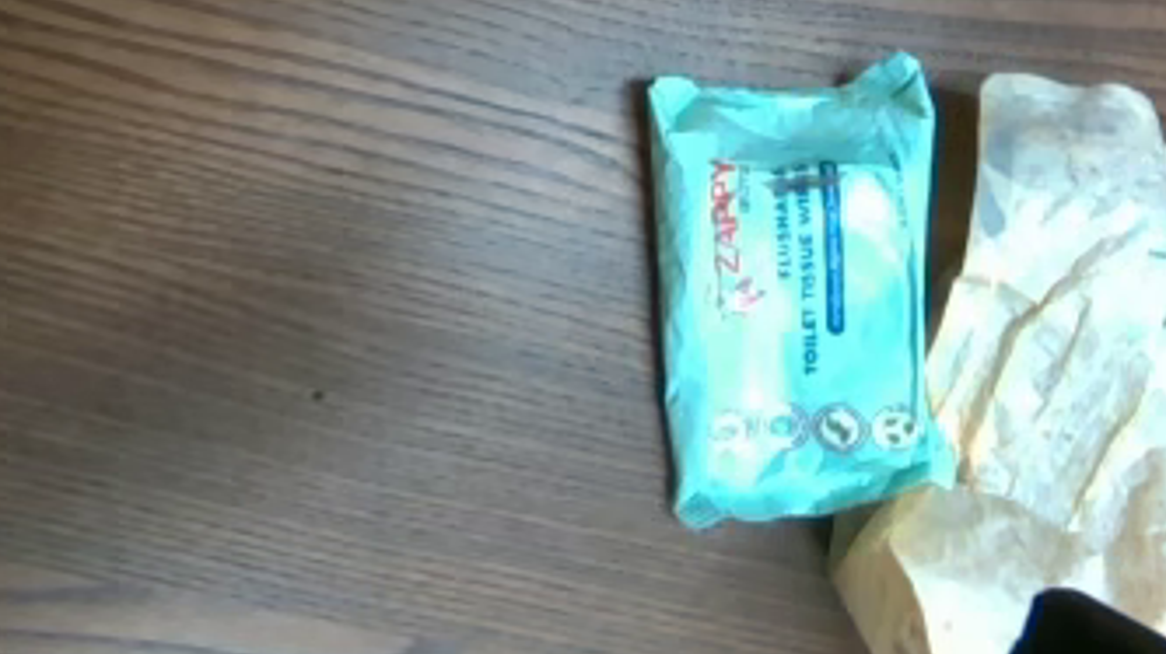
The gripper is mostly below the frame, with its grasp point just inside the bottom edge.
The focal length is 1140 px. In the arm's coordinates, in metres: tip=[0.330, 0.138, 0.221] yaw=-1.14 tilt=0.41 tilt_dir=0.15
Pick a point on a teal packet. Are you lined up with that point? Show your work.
Teal packet: pixel (793, 166)
Going straight down, the gripper lands at: (362, 303)
Gap right in the picture ~ 0.114 m
Gap up in the picture ~ 0.041 m
Picture right, in the arm's axes = (cos(yaw), sin(yaw)) = (cos(-1.14), sin(-1.14)) = (0.418, -0.909)
Picture up, in the arm's axes = (-sin(yaw), cos(yaw)) = (0.909, 0.418)
Move = gap right * picture right + gap up * picture up = 0.114 * (0.418, -0.909) + 0.041 * (0.909, 0.418) = (0.085, -0.086) m
Target = tip + move = (0.330, 0.138) + (0.085, -0.086) = (0.415, 0.052) m
Length of the move = sqrt(0.085**2 + (-0.086)**2) = 0.121 m
Lined up (within 0.02 m)? 0.121 >= 0.02, so no
